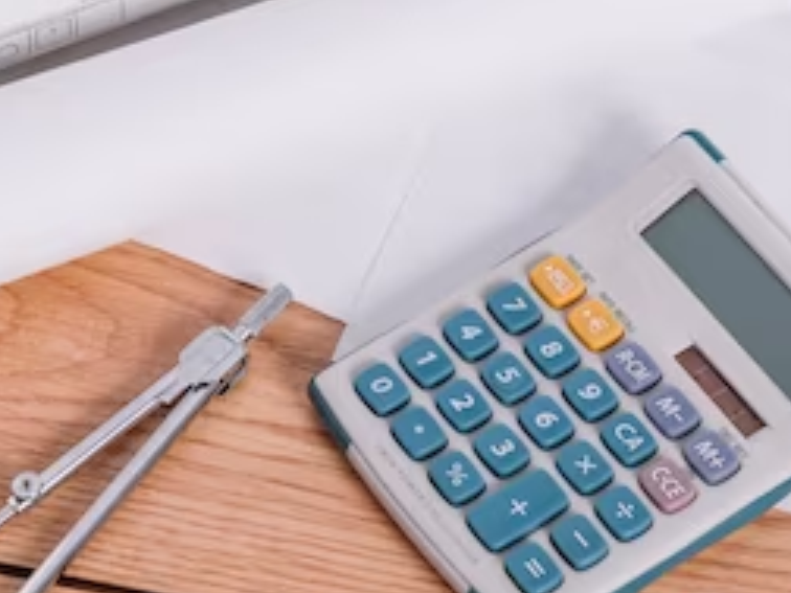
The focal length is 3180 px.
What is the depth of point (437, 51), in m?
0.875
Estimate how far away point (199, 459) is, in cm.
83.5
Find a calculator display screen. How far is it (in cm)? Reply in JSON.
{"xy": [745, 296], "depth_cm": 83.7}
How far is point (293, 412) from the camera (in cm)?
84.4
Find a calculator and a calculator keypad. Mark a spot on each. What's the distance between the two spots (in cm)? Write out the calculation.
Calculator: pixel (613, 396), depth ≈ 82.7 cm
Calculator keypad: pixel (547, 428), depth ≈ 82.2 cm
Difference across the image ≈ 1.9 cm
Depth difference = 82.7 - 82.2 = 0.5 cm
Straight-line distance = sqrt(difference across the image^2 + depth difference^2) = sqrt(1.9^2 + 0.5^2) = 2.0 cm
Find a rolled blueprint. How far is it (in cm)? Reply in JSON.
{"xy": [152, 139], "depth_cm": 84.9}
